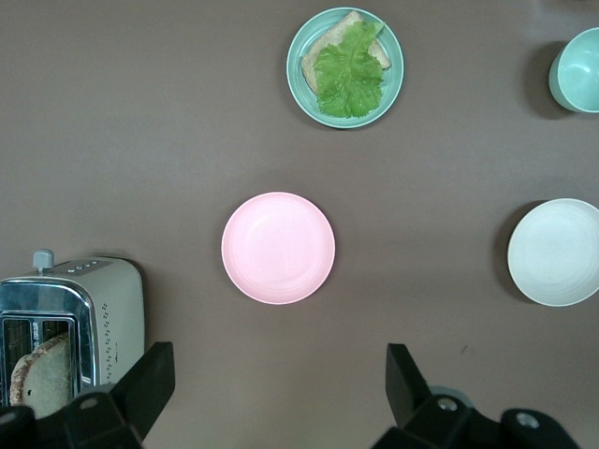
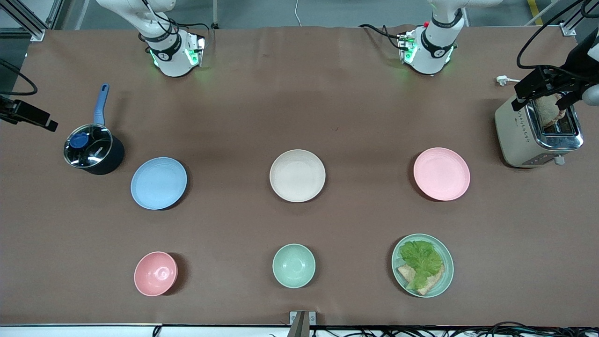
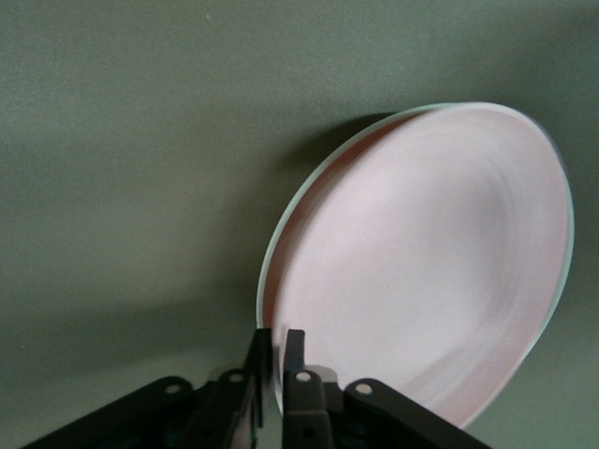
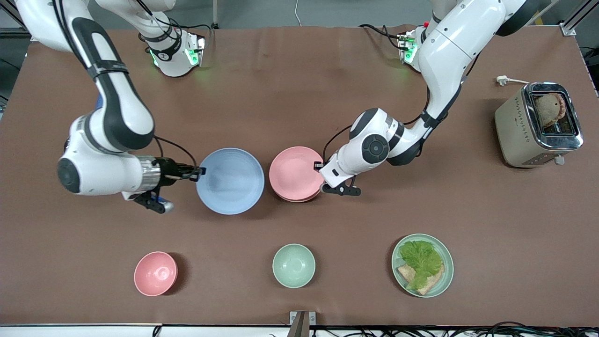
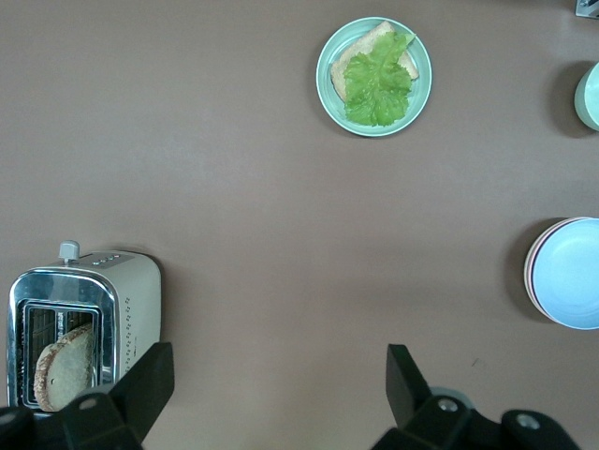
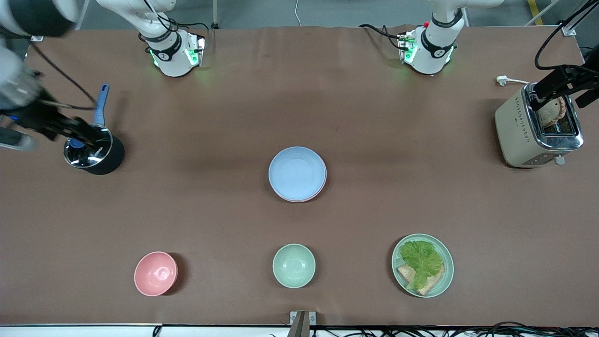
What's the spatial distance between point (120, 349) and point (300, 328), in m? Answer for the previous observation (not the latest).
0.309
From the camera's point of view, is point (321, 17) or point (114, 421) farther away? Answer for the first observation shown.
point (321, 17)
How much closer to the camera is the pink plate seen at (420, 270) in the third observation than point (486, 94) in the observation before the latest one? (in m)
0.437
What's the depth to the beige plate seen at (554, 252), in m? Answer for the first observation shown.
0.658
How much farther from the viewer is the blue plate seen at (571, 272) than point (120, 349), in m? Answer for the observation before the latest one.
0.155
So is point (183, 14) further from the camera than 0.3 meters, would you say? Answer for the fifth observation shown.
Yes.
